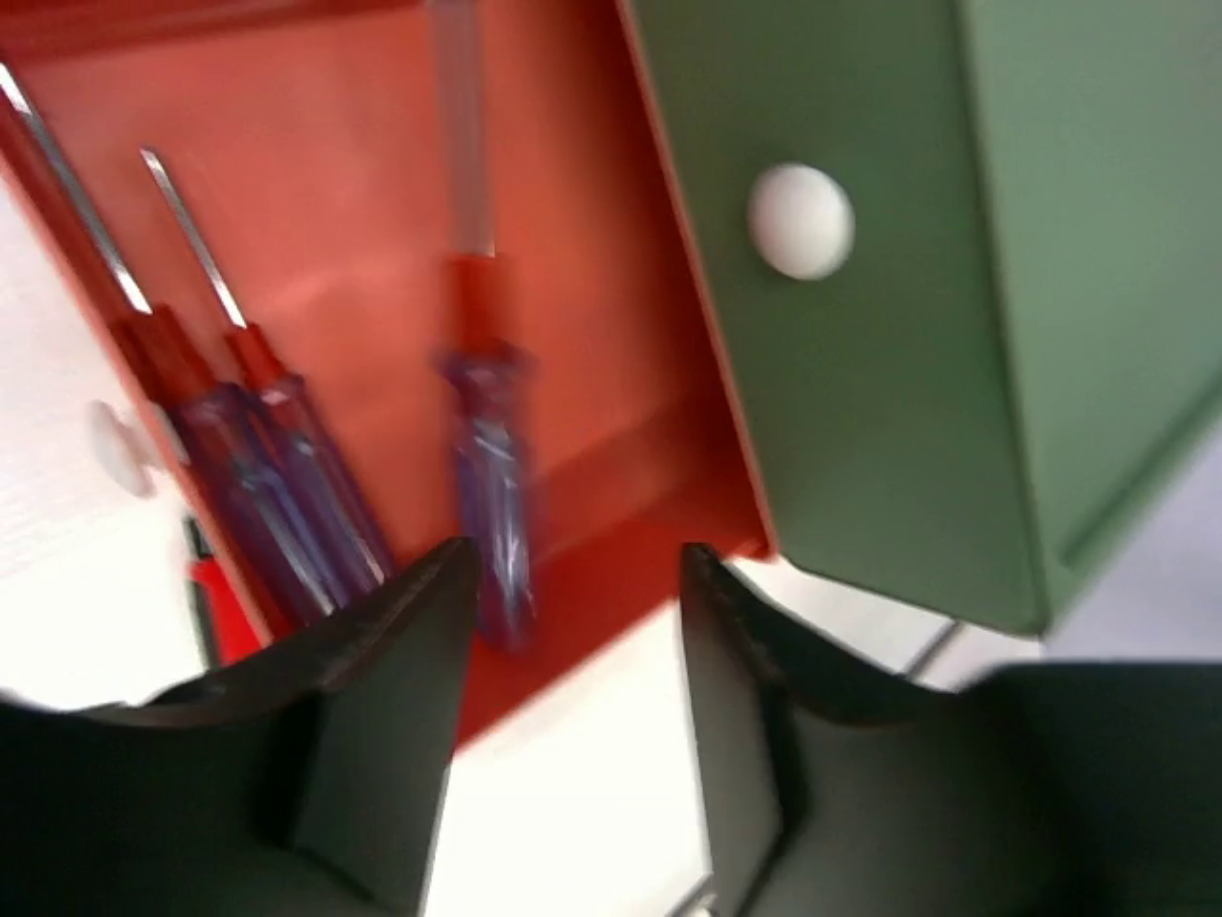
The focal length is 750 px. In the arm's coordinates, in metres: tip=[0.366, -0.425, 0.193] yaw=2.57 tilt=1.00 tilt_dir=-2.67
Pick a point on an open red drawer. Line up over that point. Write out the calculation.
Open red drawer: at (344, 134)
Where the gripper would land: (401, 511)
Offset right in the picture ~ -0.018 m
Offset up in the picture ~ 0.102 m
Picture right, in the arm's axes = (cos(yaw), sin(yaw)) = (cos(2.57), sin(2.57)) = (-0.841, 0.541)
Picture up, in the arm's axes = (-sin(yaw), cos(yaw)) = (-0.541, -0.841)
Move = offset right * picture right + offset up * picture up = -0.018 * (-0.841, 0.541) + 0.102 * (-0.541, -0.841) = (-0.040, -0.096) m
Goal = tip + move = (0.366, -0.425) + (-0.040, -0.096) = (0.326, -0.521) m
Distance to move = sqrt((-0.040)**2 + (-0.096)**2) = 0.104 m
Already lined up (within 0.02 m)? 0.104 >= 0.02, so no
